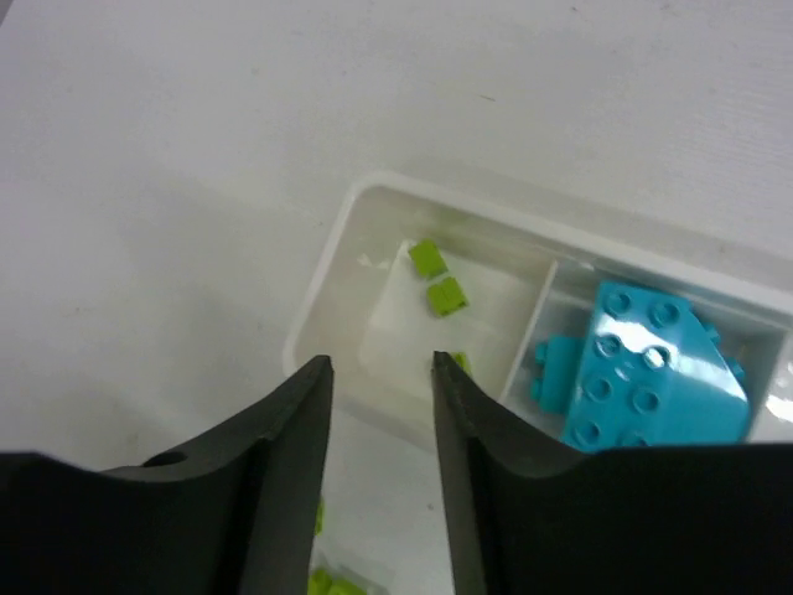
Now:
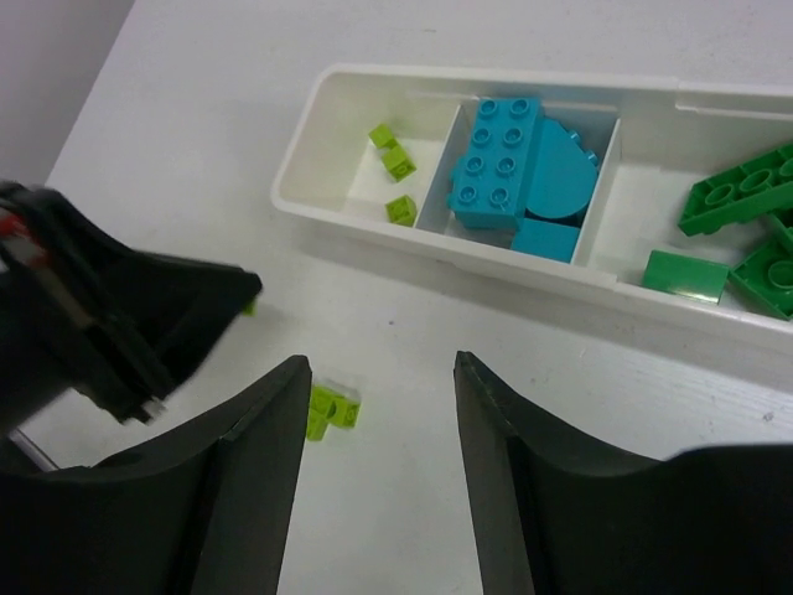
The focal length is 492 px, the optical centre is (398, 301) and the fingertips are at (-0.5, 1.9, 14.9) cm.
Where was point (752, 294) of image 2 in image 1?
out of view
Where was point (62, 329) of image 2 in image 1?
out of view
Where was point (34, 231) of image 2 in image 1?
out of view
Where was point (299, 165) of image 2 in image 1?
[319, 309]
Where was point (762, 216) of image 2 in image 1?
out of view
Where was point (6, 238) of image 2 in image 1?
out of view
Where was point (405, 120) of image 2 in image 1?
[459, 238]
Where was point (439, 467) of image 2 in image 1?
out of view
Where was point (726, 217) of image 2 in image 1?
out of view
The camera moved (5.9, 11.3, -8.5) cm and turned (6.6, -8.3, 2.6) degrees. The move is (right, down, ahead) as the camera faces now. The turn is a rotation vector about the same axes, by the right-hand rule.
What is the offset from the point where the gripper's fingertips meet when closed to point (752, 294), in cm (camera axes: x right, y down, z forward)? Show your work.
Match in image 1: out of view, so can't triangulate
Estimated depth ≈ 22.1 cm
Right of the camera ≈ 16.1 cm
Down from the camera ≈ -0.3 cm
From the fingertips = (right, down, depth) − fingertips = (16.1, -0.3, 22.1) − (-0.5, 1.9, 14.9) = (16.6, -2.2, 7.2) cm
Between the fingers? no
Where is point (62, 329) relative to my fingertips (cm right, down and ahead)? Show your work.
Match in image 1: out of view, so can't triangulate
Estimated depth ≈ 17.3 cm
Right of the camera ≈ -12.0 cm
Down from the camera ≈ 1.0 cm
From the fingertips = (right, down, depth) − fingertips = (-12.0, 1.0, 17.3) − (-0.5, 1.9, 14.9) = (-11.5, -0.9, 2.4) cm
Between the fingers? no
